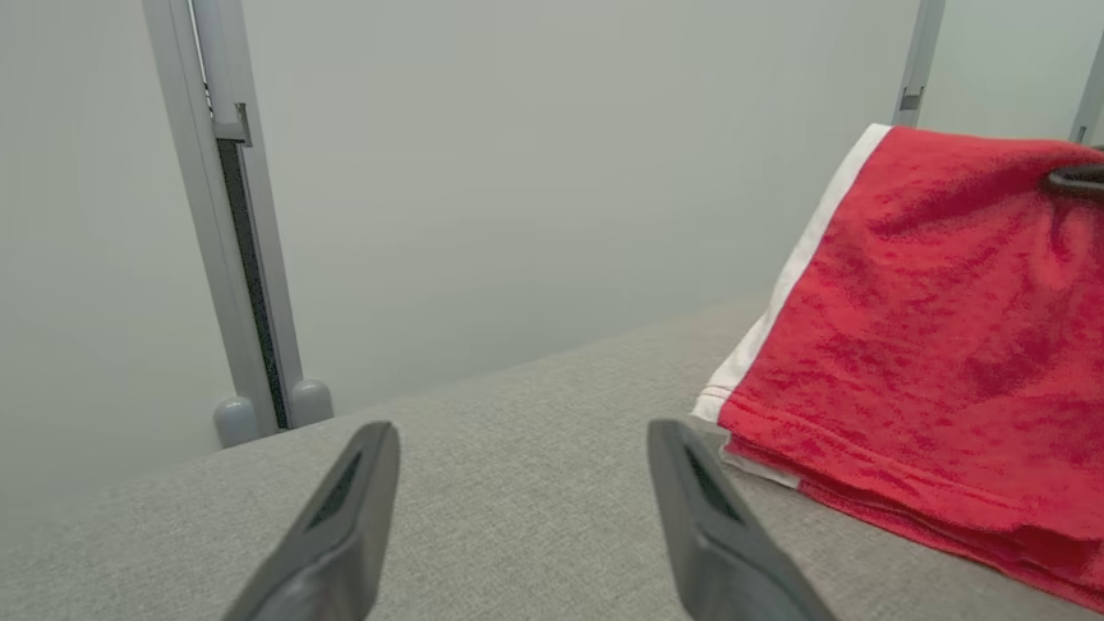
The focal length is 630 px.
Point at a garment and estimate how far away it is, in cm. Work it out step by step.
Pixel: (989, 377)
Edges: (913, 540), (1092, 149)
Size in the image = √((1092 - 913)² + (540 - 149)²) = 430 px
True size ≈ 16.7 cm
Depth = focal length × true size / size in the image = 630 × 16.7 / 430 = 24.5 cm
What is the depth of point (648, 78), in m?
0.72
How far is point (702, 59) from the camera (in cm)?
74.3
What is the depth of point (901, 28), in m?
0.90
